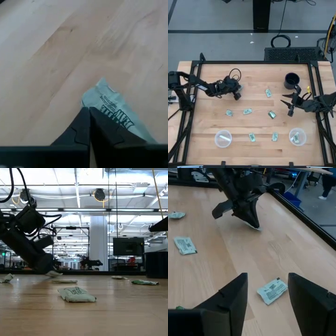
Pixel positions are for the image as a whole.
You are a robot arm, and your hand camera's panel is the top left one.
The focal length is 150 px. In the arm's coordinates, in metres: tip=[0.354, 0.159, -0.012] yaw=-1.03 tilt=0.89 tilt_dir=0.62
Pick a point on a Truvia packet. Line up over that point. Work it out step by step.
Truvia packet: pixel (109, 107)
Where the gripper would land: (87, 112)
Gap right in the image: about 0.016 m
Gap up in the image: about 0.001 m
Image right, in the arm's axes = (cos(yaw), sin(yaw)) = (cos(-1.03), sin(-1.03)) = (0.515, -0.857)
Image up, in the arm's axes = (-sin(yaw), cos(yaw)) = (0.857, 0.515)
Move = gap right * image right + gap up * image up = 0.016 * (0.515, -0.857) + 0.001 * (0.857, 0.515) = (0.009, -0.013) m
New position = tip + move = (0.354, 0.159) + (0.009, -0.013) = (0.363, 0.146) m
Length of the move = sqrt(0.009^2 + (-0.013)^2) = 0.016 m
Already lined up (within 0.02 m)? 0.016 < 0.02, so yes
